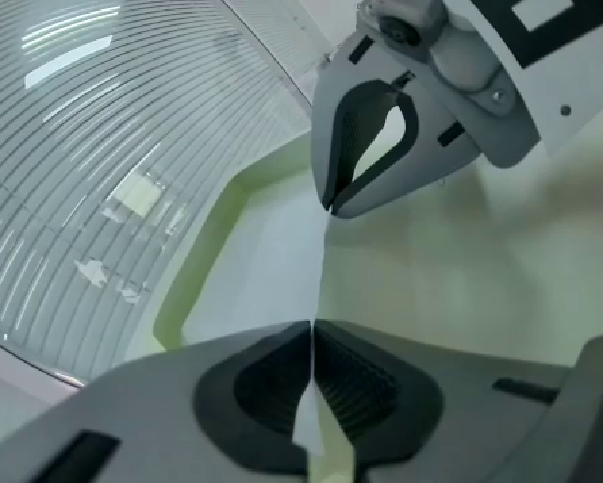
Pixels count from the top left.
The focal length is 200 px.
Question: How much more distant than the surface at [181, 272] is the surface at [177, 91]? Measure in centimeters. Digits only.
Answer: 10.5

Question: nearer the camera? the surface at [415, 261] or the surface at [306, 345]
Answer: surface at [306, 345]

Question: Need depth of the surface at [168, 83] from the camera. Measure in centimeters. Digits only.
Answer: 30.1

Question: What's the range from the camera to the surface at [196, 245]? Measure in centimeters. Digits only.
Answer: 23.7

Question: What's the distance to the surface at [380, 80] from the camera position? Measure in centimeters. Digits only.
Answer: 8.2

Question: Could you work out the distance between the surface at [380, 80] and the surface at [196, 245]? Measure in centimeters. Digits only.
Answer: 24.6

